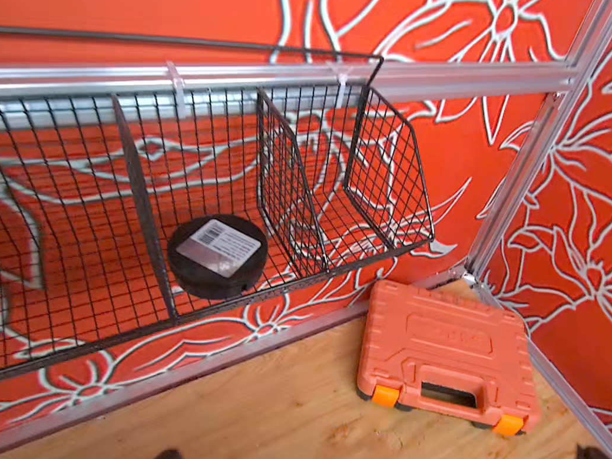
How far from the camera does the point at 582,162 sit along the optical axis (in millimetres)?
567

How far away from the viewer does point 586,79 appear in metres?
0.542

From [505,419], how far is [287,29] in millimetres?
537

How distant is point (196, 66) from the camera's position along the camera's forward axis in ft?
1.145

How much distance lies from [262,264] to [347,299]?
1.208ft

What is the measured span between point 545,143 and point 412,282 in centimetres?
33.7

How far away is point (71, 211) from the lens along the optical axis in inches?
16.12

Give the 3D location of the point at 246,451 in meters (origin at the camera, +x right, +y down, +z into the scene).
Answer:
(-0.071, 0.265, 0.517)

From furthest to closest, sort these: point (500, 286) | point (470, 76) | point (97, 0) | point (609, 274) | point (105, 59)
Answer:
point (500, 286) → point (609, 274) → point (470, 76) → point (105, 59) → point (97, 0)

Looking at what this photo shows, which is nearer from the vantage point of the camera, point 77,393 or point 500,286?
point 77,393

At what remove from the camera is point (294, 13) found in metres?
0.356

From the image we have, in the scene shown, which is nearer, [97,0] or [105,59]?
[97,0]

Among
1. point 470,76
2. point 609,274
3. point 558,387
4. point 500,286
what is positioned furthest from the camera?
point 500,286

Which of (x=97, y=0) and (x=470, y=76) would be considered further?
(x=470, y=76)

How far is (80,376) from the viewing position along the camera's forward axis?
1.783 feet

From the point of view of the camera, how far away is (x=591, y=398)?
62.5 centimetres

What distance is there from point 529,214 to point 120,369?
0.691 m

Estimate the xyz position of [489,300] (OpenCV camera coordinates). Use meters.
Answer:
(0.388, 0.139, 0.776)

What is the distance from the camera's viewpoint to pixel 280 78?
37.2 cm

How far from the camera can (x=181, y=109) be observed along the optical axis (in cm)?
35.7

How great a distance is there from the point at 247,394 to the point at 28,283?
0.926ft

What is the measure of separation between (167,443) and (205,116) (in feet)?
1.243

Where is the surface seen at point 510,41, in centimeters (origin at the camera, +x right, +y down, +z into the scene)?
(26.0, -22.3, 47.2)
